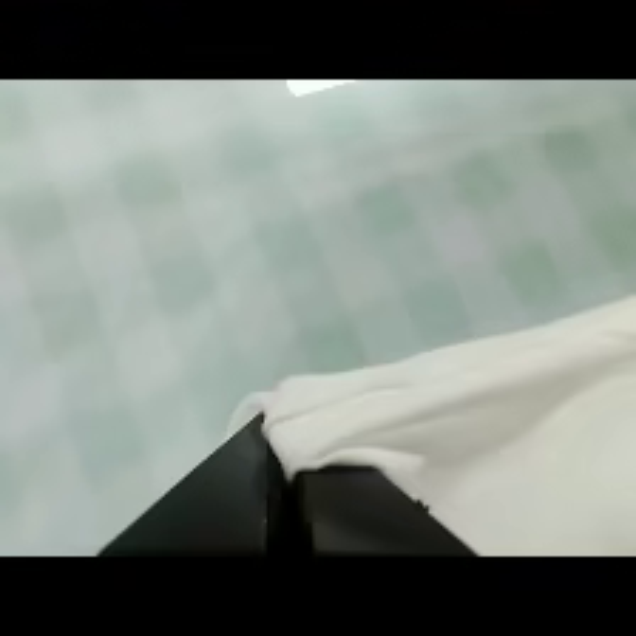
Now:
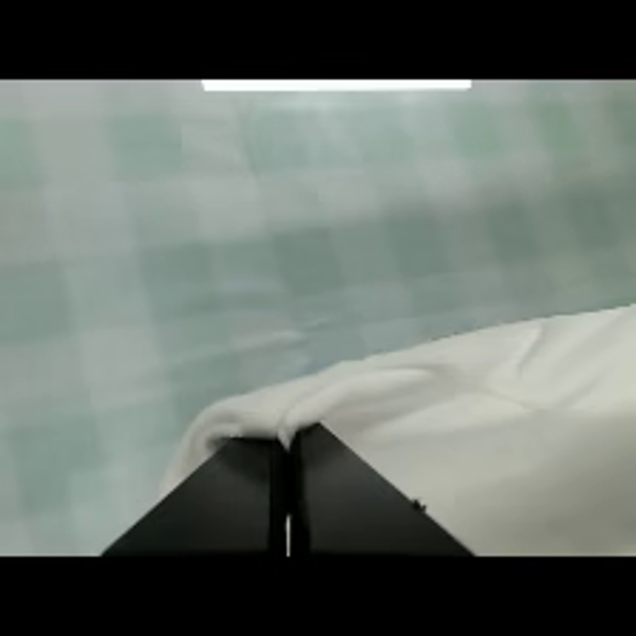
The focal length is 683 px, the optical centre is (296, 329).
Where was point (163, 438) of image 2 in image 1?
[149, 296]
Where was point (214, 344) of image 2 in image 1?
[182, 226]
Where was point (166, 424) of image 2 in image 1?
[150, 286]
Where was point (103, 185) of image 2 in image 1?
[89, 131]
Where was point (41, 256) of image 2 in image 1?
[50, 187]
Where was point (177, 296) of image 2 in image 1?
[151, 197]
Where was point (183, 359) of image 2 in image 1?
[159, 239]
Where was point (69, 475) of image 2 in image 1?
[82, 327]
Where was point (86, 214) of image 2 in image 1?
[79, 153]
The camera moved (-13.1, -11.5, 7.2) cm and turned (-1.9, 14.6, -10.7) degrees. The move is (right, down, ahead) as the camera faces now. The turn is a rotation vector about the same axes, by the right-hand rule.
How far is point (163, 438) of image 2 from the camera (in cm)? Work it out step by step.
Same point in image 1: (149, 296)
Lens distortion: small
Corrected for the turn = (149, 296) rotated by (1.9, -14.6, 10.7) degrees = (-36, 222)
Shift in y = 222 - 438 = -216 px
Pixels from centre = 222 - 329 = -107 px
Depth = (focal length * move down - pixels from centre * move ahead) / shift = (683 * (-11.5) - (-107) * 7.2) / (-216) = (-7854.5 - (-770.4)) / (-216) = -7084.1 / (-216) = 32.8 cm
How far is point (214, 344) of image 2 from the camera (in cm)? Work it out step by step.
Same point in image 1: (182, 226)
Lens distortion: small
Corrected for the turn = (182, 226) rotated by (1.9, -14.6, 10.7) degrees = (17, 156)
Shift in x = 17 - 214 = -197 px
Pixels from centre = 17 - 296 = -279 px
Depth = (focal length * move right - pixels from centre * move ahead) / shift = (683 * (-13.1) - (-279) * 7.2) / (-197) = (-8947.3 - (-2008.8)) / (-197) = -6938.5 / (-197) = 35.2 cm
